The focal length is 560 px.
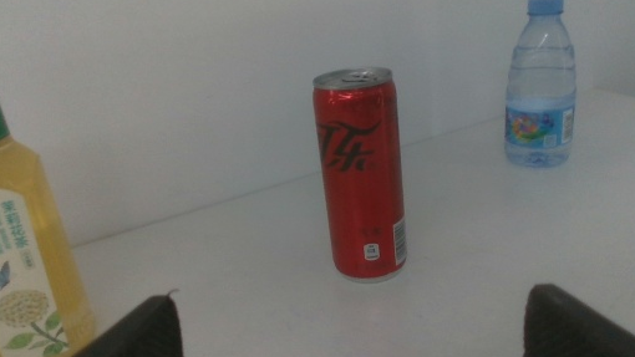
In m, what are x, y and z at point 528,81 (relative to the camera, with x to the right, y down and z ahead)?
(0.201, -0.092, 0.532)

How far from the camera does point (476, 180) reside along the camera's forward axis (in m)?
0.554

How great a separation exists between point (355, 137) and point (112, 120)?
0.830ft

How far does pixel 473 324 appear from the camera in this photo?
360mm

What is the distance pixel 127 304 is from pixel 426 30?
0.415m

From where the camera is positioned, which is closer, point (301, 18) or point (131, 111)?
point (131, 111)

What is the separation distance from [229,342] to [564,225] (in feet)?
0.927

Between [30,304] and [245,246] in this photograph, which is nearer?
[30,304]

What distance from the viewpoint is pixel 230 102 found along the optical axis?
1.807 feet

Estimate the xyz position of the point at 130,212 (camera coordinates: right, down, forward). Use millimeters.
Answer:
(-178, 32, 543)

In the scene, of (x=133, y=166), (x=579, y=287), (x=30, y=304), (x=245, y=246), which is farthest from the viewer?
(x=133, y=166)

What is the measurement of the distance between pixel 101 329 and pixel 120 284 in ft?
0.182

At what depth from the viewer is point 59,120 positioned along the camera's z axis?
0.489 m

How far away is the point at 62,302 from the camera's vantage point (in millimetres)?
359

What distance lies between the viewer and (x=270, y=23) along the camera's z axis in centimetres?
54.1

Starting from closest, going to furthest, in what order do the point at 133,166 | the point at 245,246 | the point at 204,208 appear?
the point at 245,246 → the point at 133,166 → the point at 204,208

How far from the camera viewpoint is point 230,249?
49.0 centimetres

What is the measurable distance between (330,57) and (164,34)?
0.546ft

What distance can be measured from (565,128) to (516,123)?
0.046 metres

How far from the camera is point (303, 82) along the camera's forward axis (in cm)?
57.7

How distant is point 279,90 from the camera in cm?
56.8

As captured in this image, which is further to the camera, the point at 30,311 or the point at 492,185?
the point at 492,185

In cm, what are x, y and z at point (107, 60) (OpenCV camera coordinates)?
(-17.8, -10.0, 49.0)
